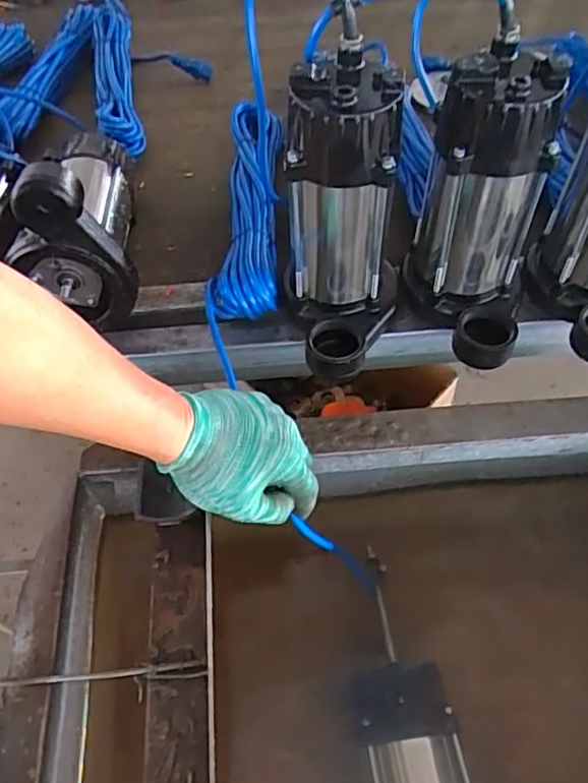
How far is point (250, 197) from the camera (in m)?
0.663
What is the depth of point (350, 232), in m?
0.478
